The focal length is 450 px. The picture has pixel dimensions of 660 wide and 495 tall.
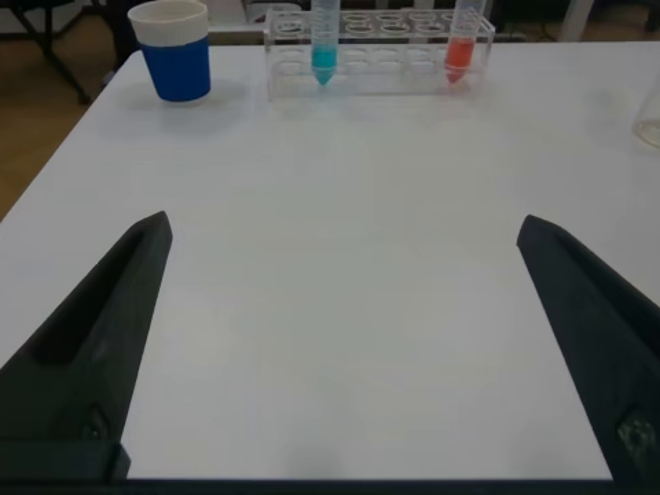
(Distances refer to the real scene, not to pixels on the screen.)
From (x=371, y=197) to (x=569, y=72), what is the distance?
0.374 m

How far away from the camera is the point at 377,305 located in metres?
0.285

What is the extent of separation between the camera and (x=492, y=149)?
1.396 feet

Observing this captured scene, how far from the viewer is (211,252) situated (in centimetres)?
31.6

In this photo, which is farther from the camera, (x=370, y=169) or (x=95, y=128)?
(x=95, y=128)

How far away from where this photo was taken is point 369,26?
1.615 feet

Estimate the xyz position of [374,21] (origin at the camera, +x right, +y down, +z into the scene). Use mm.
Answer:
(49, -250, 490)

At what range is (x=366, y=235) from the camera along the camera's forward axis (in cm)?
33.2

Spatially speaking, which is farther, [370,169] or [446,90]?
[446,90]

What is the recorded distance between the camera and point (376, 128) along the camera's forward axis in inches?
17.63

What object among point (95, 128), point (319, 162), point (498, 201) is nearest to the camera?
point (498, 201)

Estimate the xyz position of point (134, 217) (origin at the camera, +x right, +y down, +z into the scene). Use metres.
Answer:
(-0.154, -0.023, 0.341)

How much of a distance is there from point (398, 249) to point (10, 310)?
261 mm

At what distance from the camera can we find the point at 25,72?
2.306m

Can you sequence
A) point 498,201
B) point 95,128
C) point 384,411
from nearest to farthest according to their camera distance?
point 384,411, point 498,201, point 95,128

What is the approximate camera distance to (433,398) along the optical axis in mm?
240

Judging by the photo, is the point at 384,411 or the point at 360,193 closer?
the point at 384,411

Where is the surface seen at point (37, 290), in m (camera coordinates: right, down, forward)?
(-0.195, 0.029, 0.286)

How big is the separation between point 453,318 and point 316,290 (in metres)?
0.087

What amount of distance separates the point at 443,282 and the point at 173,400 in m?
0.182

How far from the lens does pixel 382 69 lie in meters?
0.502

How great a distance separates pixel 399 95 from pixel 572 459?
1.301 feet

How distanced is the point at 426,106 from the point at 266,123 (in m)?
0.175
